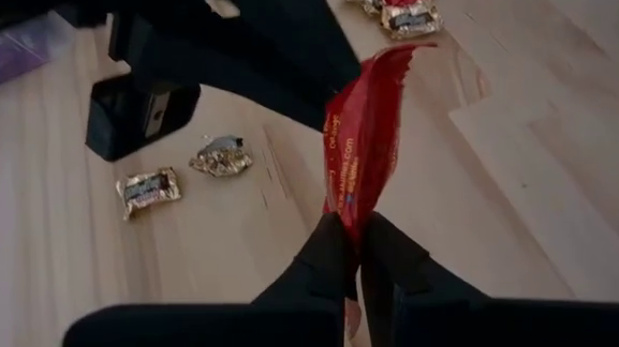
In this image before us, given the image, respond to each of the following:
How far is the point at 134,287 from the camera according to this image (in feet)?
0.845

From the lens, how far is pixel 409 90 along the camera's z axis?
0.289m

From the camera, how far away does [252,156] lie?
0.942 ft

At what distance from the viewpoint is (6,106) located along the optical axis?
35.9 cm

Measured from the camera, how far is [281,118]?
29.8cm

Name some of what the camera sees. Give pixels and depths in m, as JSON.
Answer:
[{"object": "red packet", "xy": [350, 204], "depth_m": 0.094}]

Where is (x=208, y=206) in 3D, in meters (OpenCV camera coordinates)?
(-0.080, 0.026, 0.275)

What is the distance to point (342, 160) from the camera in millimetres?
96

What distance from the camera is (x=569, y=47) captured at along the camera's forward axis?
0.924 ft

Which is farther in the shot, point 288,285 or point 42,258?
point 42,258

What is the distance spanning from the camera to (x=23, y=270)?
278 mm

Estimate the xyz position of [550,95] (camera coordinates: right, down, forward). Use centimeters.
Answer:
(18.9, -6.1, 26.7)

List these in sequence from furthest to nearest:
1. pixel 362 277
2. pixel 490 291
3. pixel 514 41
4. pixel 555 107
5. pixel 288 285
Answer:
pixel 514 41
pixel 555 107
pixel 490 291
pixel 362 277
pixel 288 285

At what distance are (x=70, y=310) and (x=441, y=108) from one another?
325mm

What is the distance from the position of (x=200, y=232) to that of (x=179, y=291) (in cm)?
4.4

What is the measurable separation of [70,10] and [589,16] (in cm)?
37.3

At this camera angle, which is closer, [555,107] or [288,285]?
[288,285]

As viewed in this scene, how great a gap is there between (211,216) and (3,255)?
181 millimetres
